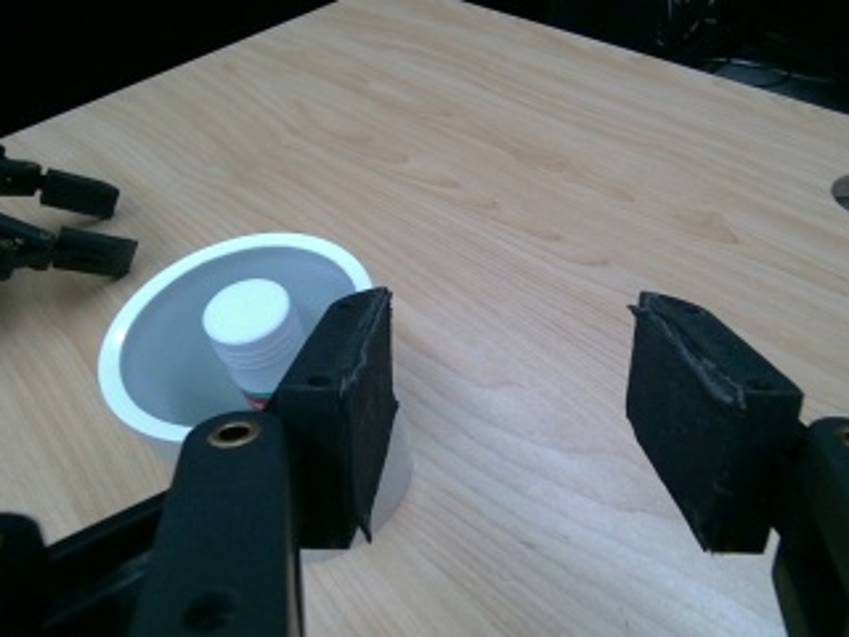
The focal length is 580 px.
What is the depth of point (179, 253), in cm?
35.8
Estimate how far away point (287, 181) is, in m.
0.40
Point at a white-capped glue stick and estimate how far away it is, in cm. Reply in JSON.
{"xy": [250, 319], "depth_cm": 16.7}
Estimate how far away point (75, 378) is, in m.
0.29
